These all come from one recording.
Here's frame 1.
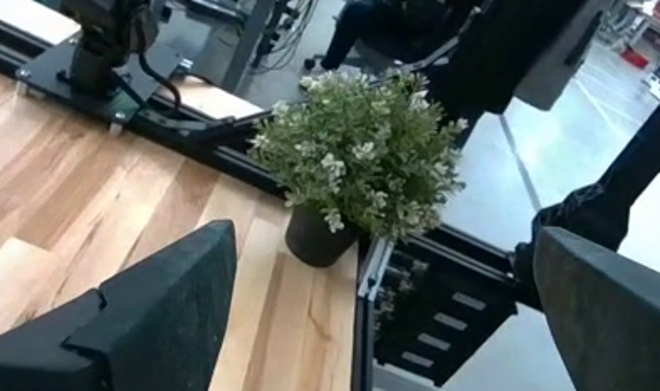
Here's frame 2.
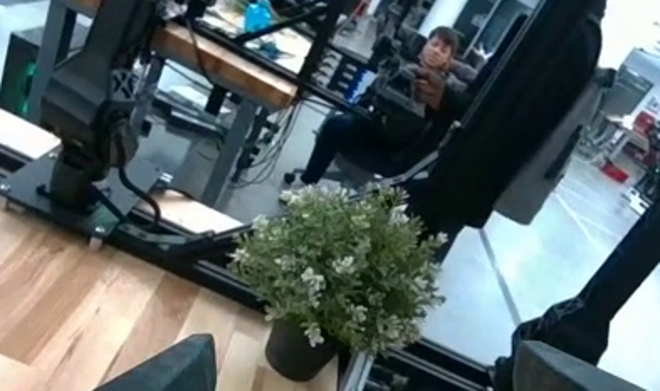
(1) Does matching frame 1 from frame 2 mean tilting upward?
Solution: no
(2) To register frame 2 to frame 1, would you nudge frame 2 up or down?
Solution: up
